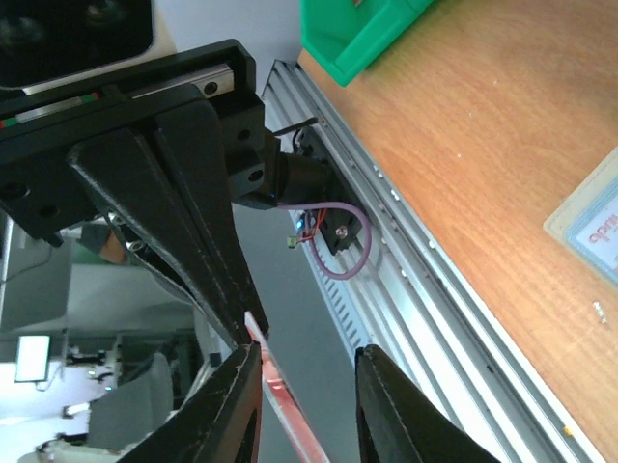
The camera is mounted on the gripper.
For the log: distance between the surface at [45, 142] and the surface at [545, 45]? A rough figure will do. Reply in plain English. The straight-line distance between the surface at [45, 142] and the surface at [545, 45] is 304 millimeters.
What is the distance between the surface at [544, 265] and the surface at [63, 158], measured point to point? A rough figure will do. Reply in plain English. The distance of the surface at [544, 265] from the surface at [63, 158] is about 272 millimeters.
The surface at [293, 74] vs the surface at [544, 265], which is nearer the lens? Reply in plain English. Of the surface at [544, 265] and the surface at [293, 74], the one nearer the lens is the surface at [544, 265].
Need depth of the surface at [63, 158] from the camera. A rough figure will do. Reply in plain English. The depth at the surface at [63, 158] is 116 millimeters.
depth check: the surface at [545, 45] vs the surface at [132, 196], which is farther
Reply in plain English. Given the surface at [545, 45] and the surface at [132, 196], the farther one from the lens is the surface at [545, 45].
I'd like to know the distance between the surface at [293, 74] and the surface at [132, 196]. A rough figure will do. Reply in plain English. As the crow flies, the surface at [293, 74] to the surface at [132, 196] is 577 millimeters.
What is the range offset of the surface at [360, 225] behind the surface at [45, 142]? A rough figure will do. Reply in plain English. Seen from the camera, the surface at [360, 225] lies further off than the surface at [45, 142] by about 306 millimeters.
